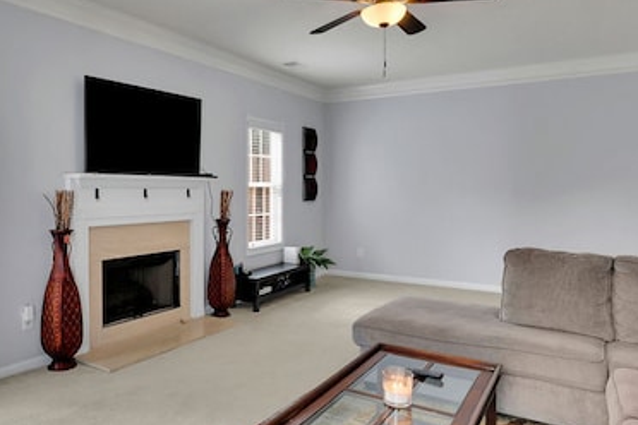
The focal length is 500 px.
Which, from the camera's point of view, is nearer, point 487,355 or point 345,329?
point 487,355

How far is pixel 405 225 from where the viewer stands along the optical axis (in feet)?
22.7

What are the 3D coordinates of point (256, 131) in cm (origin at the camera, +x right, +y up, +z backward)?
(-78, 98, -593)

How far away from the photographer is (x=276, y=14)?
13.3ft

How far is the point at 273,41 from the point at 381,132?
102 inches

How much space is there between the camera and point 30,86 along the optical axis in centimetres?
329

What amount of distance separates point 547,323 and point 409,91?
4.36 m

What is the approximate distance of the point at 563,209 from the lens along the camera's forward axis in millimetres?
6109

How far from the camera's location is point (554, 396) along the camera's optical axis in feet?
9.10

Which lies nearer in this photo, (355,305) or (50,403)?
(50,403)

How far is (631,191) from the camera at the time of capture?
5826 millimetres

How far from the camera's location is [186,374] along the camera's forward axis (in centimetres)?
335

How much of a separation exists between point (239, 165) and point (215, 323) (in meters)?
1.79

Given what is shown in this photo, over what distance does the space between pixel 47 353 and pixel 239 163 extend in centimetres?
281

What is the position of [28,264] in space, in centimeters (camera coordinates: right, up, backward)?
(-205, -37, -330)

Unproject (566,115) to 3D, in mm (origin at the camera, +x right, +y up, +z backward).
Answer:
(2757, 1102, -6037)

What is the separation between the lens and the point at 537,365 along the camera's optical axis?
2.79 m

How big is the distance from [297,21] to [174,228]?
2144 mm

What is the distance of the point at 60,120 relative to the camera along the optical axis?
3502mm

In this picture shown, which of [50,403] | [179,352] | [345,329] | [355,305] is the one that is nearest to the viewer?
[50,403]

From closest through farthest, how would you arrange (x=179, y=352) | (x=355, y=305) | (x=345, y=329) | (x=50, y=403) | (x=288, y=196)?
(x=50, y=403) → (x=179, y=352) → (x=345, y=329) → (x=355, y=305) → (x=288, y=196)

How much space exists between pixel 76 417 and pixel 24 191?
1593 millimetres
